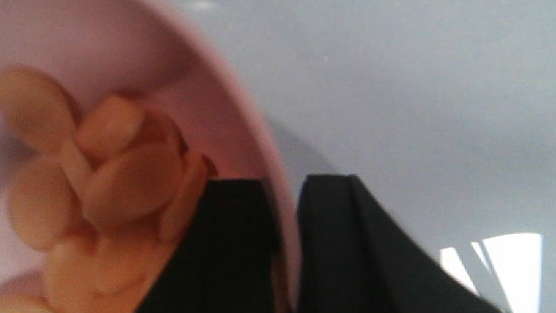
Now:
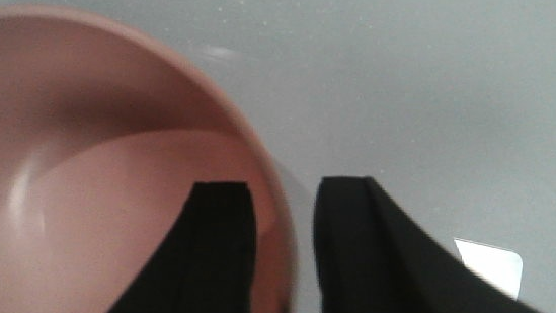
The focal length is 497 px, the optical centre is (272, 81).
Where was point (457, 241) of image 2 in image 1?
hidden
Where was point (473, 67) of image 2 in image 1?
[342, 4]
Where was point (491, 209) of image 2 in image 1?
[380, 161]
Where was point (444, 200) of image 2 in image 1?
[328, 158]
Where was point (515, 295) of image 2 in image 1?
hidden
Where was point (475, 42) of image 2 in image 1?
out of view
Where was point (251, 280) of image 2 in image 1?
on the gripper
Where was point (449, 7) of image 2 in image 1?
out of view
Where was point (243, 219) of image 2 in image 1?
on the gripper
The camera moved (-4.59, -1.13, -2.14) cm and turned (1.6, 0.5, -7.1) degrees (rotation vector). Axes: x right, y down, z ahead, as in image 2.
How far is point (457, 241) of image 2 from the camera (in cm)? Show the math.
Match in image 1: hidden, so can't triangulate
Depth by eye ≈ 16.8 cm
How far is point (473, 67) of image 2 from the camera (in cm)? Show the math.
Match in image 1: (342, 4)
Lens distortion: small
With the camera's turn undone = (342, 4) rotated by (-1.6, -0.5, 7.1) degrees = (345, 27)
Parallax in x = 345 - 473 = -128 px
Pixels from centre = 345 - 272 = 73 px
Depth = (focal length · move right - pixels from centre · move ahead) / parallax = (497 · (-4.59) - 73 · (-2.14)) / (-128) = (-2281.23 - (-156.22)) / (-128) = -2125.01 / (-128) = 16.6 cm
